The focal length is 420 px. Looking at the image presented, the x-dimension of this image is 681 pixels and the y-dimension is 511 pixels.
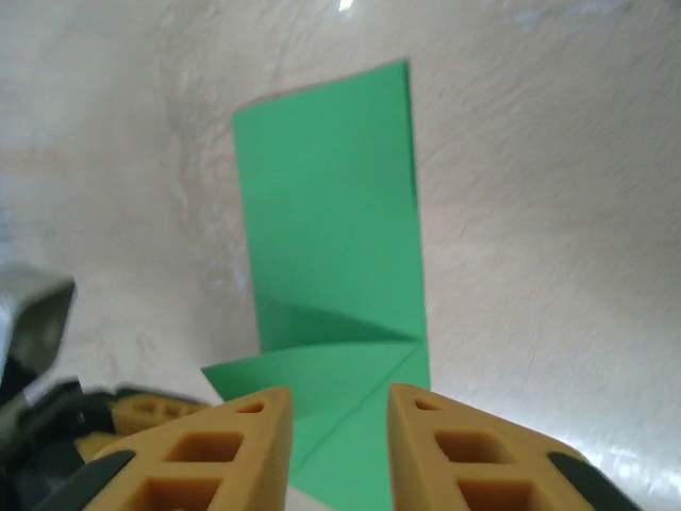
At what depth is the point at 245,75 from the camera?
0.20 m

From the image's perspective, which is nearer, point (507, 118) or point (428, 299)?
point (507, 118)

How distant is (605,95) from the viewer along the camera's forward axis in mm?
107

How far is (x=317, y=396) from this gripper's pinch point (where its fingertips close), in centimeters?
11.2

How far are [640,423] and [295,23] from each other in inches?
7.20

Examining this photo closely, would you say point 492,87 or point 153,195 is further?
point 153,195

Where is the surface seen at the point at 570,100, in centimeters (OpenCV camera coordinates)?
(6.3, -4.1, 11.2)

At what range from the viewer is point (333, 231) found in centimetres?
17.7

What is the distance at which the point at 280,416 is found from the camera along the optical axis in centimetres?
7.9

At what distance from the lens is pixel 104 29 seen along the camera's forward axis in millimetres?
289

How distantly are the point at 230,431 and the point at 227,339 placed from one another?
181 mm

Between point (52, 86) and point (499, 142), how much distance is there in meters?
0.41

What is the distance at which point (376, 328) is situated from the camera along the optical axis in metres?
0.17

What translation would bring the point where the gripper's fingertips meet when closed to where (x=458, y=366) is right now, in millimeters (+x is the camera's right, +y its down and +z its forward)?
(42, 6, 54)

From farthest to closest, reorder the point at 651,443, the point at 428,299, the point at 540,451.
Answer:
the point at 428,299, the point at 651,443, the point at 540,451

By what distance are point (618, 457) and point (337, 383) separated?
10.7cm

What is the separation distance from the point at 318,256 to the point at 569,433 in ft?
0.37

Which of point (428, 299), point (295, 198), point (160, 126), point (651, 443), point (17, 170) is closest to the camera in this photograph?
point (651, 443)

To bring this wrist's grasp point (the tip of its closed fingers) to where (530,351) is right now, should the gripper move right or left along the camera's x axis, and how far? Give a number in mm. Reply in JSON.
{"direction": "right", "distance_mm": 59}

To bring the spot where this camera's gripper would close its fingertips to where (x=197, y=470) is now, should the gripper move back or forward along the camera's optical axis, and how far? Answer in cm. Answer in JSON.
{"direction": "back", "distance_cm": 3.4}

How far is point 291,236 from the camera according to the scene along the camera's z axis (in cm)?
19.5

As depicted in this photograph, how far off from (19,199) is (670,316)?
2.111 ft

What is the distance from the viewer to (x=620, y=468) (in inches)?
4.65

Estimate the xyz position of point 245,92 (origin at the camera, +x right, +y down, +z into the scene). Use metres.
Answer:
(-0.044, -0.077, 0.200)

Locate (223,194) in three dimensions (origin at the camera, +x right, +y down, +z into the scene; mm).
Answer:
(-61, -32, 225)

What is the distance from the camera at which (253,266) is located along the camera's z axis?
0.715 ft

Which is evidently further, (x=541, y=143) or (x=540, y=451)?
(x=541, y=143)
